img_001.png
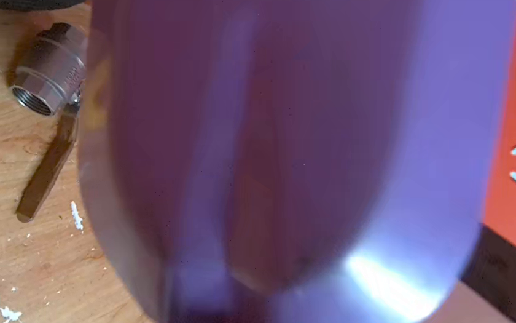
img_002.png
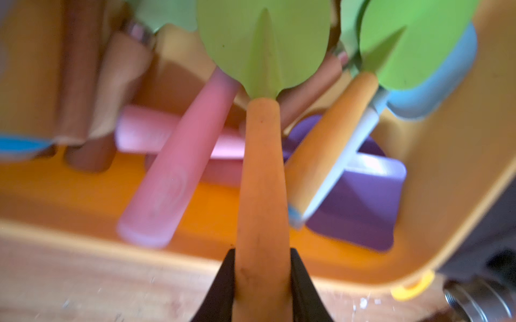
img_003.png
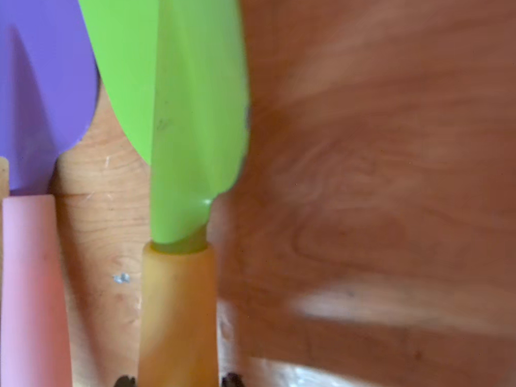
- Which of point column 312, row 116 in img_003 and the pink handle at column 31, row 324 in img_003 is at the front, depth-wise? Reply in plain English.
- Should be point column 312, row 116 in img_003.
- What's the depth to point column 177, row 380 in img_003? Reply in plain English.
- Around 6.7 cm.
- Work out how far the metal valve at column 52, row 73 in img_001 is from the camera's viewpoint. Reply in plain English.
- Its depth is about 29.6 cm.
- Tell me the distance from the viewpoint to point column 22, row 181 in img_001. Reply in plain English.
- 32.1 cm or so.
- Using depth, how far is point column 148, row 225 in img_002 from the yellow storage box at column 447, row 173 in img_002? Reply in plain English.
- The distance is about 19.6 cm.
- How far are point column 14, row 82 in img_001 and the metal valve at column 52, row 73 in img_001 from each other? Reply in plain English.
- 2.8 cm
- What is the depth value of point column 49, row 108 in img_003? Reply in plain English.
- Maybe 10.4 cm.
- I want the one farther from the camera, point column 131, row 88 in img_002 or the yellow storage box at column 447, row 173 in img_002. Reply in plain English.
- The farther one is the yellow storage box at column 447, row 173 in img_002.
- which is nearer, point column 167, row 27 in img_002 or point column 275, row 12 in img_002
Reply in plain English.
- Going with point column 275, row 12 in img_002.
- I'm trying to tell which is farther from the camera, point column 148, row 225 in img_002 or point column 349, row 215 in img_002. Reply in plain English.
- That's point column 349, row 215 in img_002.
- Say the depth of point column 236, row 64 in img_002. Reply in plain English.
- About 10.2 cm from the camera.
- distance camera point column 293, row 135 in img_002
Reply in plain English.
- Around 14.8 cm.
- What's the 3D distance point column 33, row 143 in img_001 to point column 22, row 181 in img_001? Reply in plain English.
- Just about 3.0 cm.
